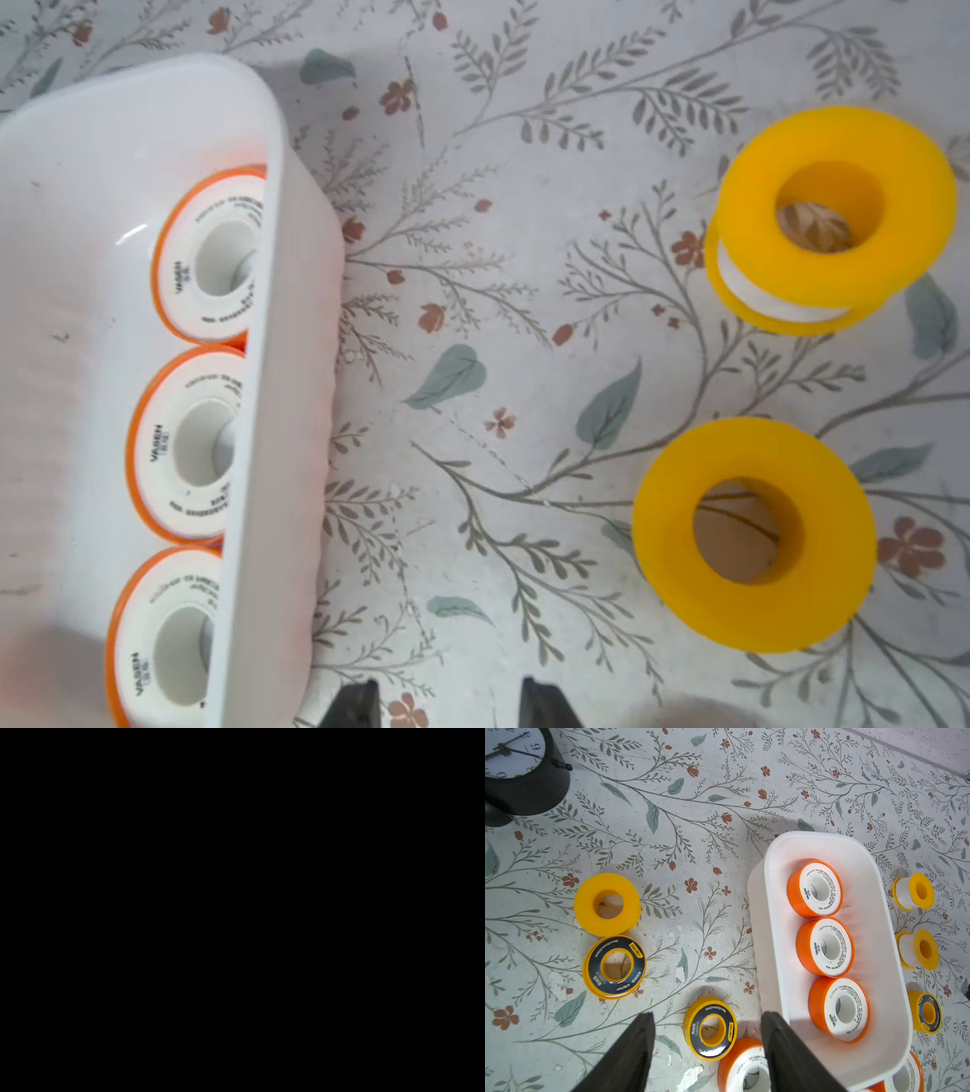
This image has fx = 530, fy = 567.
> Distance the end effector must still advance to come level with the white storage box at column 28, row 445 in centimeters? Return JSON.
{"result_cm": 13.8}
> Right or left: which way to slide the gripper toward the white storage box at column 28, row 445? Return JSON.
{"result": "left"}
